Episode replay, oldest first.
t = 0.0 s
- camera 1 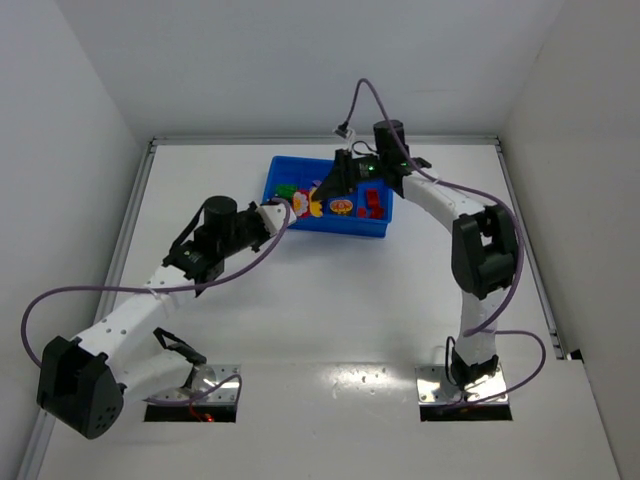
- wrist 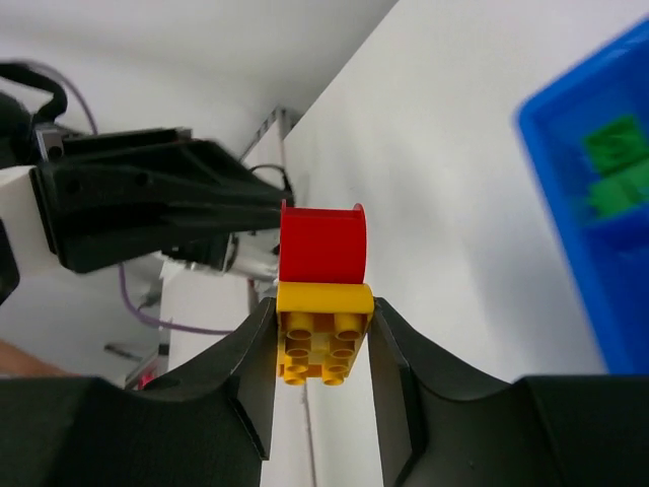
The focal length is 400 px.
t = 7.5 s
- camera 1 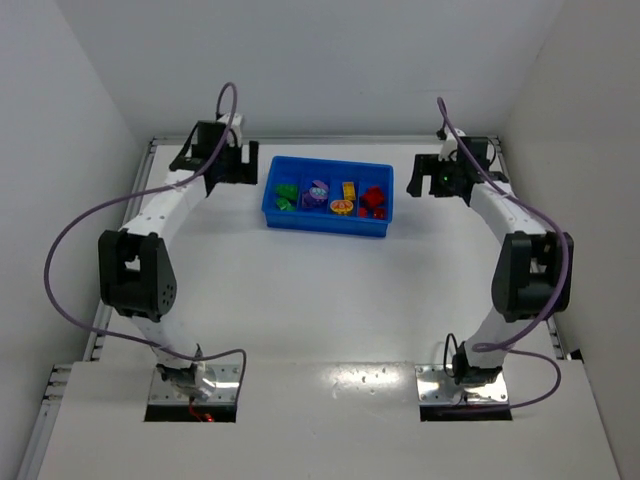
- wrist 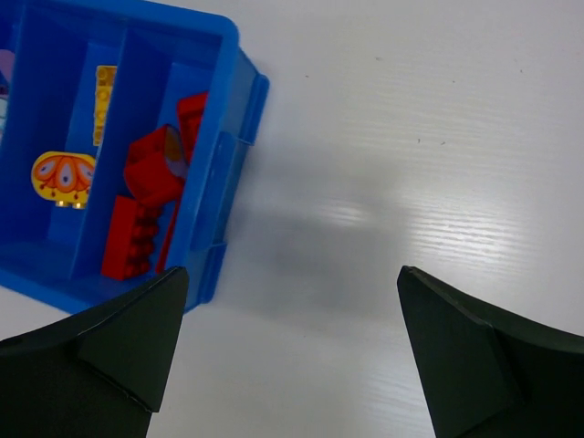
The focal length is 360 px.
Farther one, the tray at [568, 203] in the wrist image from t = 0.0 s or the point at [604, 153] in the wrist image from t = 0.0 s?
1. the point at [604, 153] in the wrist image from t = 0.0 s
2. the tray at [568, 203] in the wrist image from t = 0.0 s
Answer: 1. the point at [604, 153] in the wrist image from t = 0.0 s
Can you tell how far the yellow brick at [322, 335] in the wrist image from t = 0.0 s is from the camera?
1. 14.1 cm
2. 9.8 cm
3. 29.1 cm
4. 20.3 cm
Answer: 1. 14.1 cm
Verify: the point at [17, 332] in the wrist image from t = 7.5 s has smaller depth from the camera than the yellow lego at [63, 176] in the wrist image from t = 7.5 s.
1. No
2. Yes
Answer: 1. No
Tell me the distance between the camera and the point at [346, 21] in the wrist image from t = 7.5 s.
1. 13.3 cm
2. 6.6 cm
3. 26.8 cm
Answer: 3. 26.8 cm
